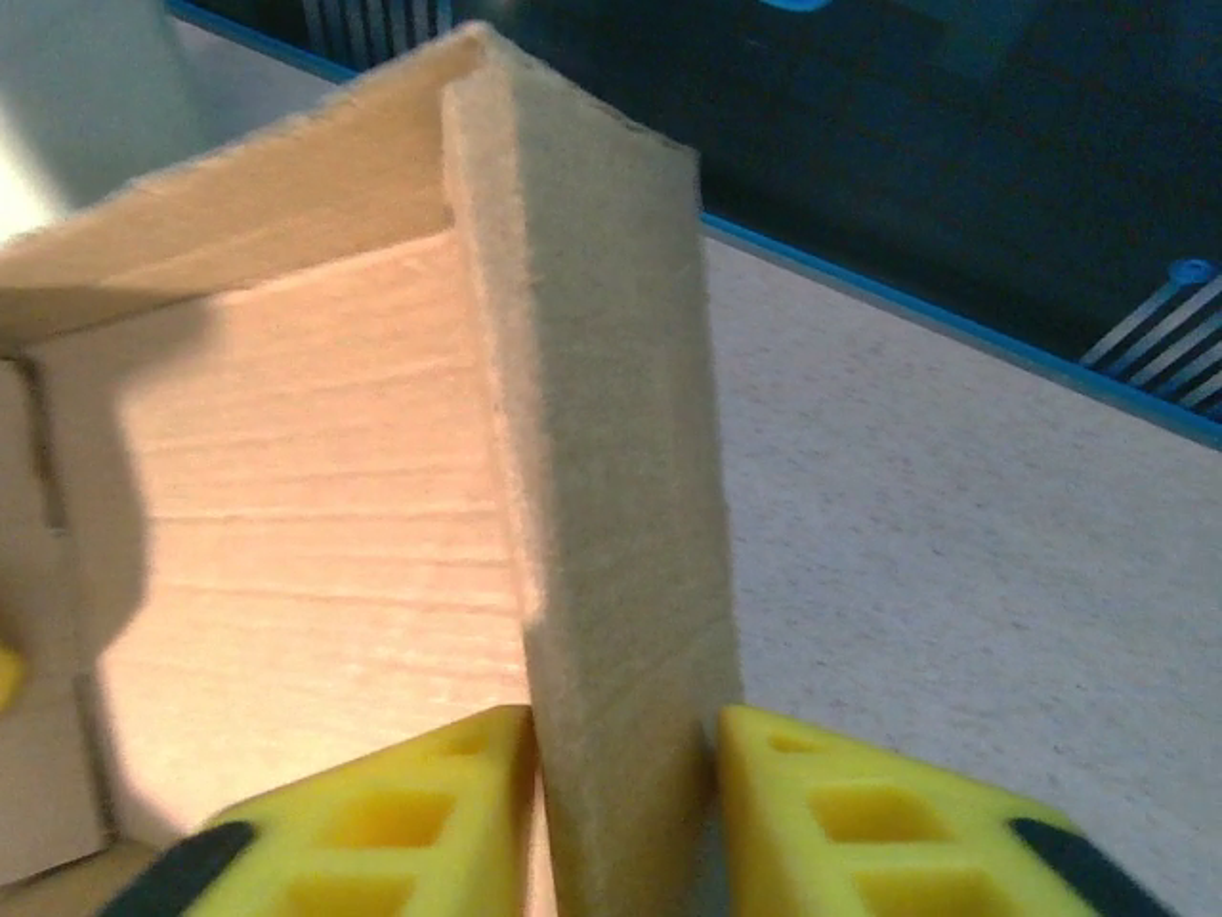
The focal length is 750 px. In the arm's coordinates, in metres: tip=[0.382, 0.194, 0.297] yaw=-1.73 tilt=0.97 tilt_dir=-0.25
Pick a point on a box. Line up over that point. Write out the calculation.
Box: pixel (363, 469)
Where the gripper would land: (624, 744)
Error right in the picture ≈ -0.045 m
Error up in the picture ≈ 0.054 m
Picture right, in the arm's axes = (cos(yaw), sin(yaw)) = (cos(-1.73), sin(-1.73)) = (-0.159, -0.987)
Picture up, in the arm's axes = (-sin(yaw), cos(yaw)) = (0.987, -0.159)
Move = error right × picture right + error up × picture up = -0.045 × (-0.159, -0.987) + 0.054 × (0.987, -0.159) = (0.060, 0.036) m
Goal = tip + move = (0.382, 0.194) + (0.060, 0.036) = (0.442, 0.230) m
Length of the move = √(0.060² + 0.036²) = 0.070 m
Lined up before the move (within 0.02 m)? 0.070 ≥ 0.02, so no
